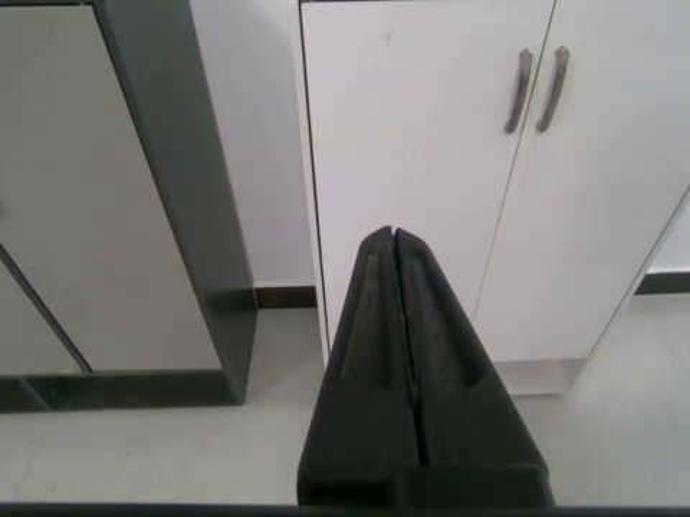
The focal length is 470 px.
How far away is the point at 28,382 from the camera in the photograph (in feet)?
3.431

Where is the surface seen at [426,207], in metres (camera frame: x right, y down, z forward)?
(0.119, -0.074, 0.699)

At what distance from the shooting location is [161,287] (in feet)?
2.632

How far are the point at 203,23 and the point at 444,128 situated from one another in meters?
0.482

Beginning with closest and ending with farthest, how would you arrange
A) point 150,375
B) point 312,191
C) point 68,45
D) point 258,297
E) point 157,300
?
point 68,45 → point 312,191 → point 157,300 → point 150,375 → point 258,297

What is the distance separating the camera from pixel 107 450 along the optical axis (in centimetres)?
105.9

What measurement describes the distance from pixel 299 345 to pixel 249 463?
31.1 centimetres

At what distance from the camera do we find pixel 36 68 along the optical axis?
543 mm

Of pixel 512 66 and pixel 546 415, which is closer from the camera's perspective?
pixel 512 66

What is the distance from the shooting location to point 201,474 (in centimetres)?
101.8

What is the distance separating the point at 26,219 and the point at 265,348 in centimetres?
65.8

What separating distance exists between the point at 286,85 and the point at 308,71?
37.6 cm

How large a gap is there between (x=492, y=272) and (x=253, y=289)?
0.679 meters

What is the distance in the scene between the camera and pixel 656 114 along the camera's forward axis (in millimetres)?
608

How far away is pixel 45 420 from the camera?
1112 millimetres

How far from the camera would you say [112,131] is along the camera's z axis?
0.596 m

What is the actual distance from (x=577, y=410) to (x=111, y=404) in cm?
108.8

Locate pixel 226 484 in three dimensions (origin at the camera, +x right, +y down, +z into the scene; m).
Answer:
(-0.251, 0.480, 1.002)

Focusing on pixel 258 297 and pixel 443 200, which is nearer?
pixel 443 200

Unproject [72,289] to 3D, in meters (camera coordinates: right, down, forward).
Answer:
(-0.459, 0.053, 0.808)

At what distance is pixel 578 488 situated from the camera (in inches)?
38.82

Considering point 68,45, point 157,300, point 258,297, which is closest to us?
point 68,45

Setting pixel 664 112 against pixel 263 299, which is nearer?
pixel 664 112
